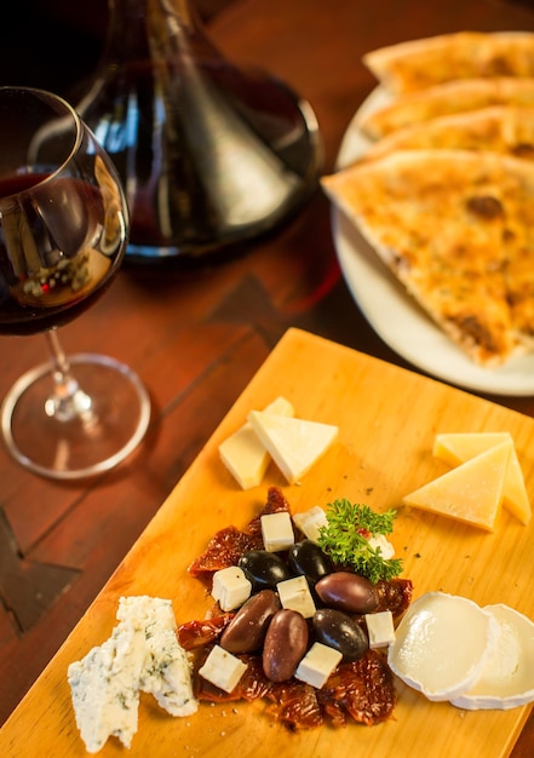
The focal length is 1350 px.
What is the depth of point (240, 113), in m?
0.800
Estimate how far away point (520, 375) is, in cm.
72.7
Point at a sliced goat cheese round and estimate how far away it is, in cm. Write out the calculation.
Pixel: (442, 644)
Opposite edges: (407, 683), (478, 606)
Size in the image = √((478 − 407)² + (683 − 606)²) = 105 px
Real size ≈ 4.4 cm
Depth = focal length × real size / size in the image = 1350 × 4.4 / 105 = 56.6 cm
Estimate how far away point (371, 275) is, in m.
0.784
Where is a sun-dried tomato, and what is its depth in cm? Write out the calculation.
Pixel: (236, 540)
Opposite edges: (195, 576), (285, 498)
Size in the image = √((285 − 195)² + (576 − 498)²) = 119 px
Real size ≈ 5.4 cm
Depth = focal length × real size / size in the image = 1350 × 5.4 / 119 = 61.3 cm
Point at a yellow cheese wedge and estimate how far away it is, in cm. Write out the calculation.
Pixel: (468, 489)
Opposite edges: (405, 504), (506, 467)
Size in the image = √((506 − 405)² + (504 − 467)²) = 108 px
Real size ≈ 4.9 cm
Depth = focal length × real size / size in the image = 1350 × 4.9 / 108 = 61.3 cm
